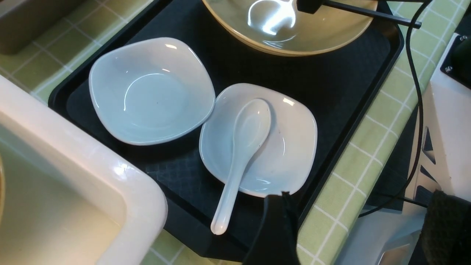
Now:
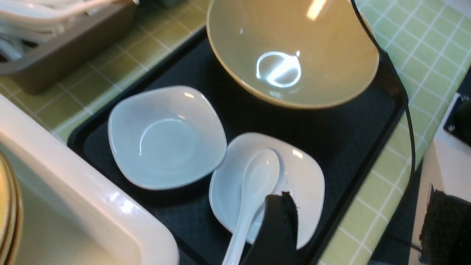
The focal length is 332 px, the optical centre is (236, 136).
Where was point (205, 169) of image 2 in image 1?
[193, 122]
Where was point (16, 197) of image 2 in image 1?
out of view
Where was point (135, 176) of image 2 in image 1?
[122, 133]
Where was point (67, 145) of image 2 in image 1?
[49, 105]
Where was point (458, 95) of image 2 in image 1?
[456, 34]
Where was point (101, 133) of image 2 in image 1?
[83, 91]
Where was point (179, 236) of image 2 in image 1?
[172, 190]
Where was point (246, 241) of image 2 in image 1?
[239, 191]
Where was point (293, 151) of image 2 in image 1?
[284, 100]
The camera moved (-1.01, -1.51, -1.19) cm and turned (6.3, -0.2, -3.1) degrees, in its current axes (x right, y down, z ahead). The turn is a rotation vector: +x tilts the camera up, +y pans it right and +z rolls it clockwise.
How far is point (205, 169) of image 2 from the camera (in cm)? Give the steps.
In image 1: (193, 122)
Lens distortion: small
Corrected for the turn = (193, 122) rotated by (-6.3, 0.2, 3.1) degrees = (194, 156)
Disparity in y = 156 − 169 = -13 px
Pixels from centre = 156 − 136 = 20 px
Depth = (focal length × move down − pixels from centre × move ahead) ÷ disparity = (332 × (-1.51) − 20 × (-1.19)) ÷ (-13) = (-501.32 − (-23.8)) ÷ (-13) = -477.52 ÷ (-13) = 36.7 cm
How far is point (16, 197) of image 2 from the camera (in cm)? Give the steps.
In image 1: out of view, so can't triangulate
Depth ≈ 27.1 cm
